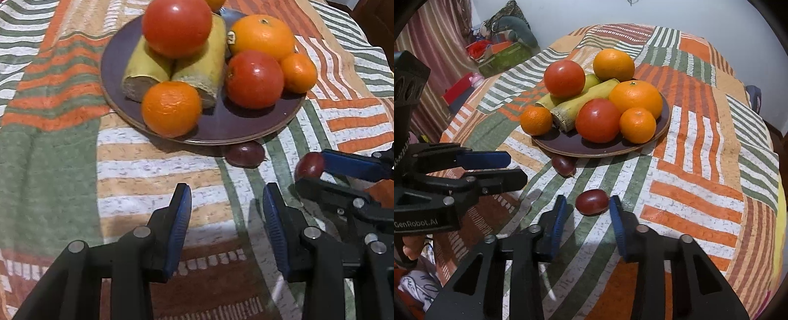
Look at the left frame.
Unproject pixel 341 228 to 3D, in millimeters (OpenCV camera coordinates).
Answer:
(101, 53, 136)

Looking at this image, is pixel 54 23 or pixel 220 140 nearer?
pixel 220 140

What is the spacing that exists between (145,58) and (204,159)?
0.083 meters

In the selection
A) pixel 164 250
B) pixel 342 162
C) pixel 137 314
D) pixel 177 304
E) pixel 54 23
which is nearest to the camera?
pixel 137 314

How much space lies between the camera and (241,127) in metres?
0.161

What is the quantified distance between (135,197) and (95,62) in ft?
0.438

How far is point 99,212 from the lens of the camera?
132mm

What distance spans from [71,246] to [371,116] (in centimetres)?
28.5

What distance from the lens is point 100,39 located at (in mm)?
198

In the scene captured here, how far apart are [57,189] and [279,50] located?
8.04 inches

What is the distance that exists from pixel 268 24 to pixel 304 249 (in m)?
0.180

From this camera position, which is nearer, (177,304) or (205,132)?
(177,304)

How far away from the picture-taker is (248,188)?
0.151m

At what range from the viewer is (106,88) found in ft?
0.527

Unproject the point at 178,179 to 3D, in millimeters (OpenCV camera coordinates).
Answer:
(-12, 13, 149)

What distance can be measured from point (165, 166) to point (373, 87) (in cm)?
28.7

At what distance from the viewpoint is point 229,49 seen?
0.188m

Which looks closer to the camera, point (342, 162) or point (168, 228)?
point (168, 228)

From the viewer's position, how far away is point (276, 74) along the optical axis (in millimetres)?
149

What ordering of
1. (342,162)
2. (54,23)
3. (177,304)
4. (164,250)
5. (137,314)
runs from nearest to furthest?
(137,314) < (164,250) < (177,304) < (342,162) < (54,23)

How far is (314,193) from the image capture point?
13.4 centimetres

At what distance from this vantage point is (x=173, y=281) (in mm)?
120

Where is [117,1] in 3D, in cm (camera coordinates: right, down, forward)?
(-10.5, -18.4, 21.4)
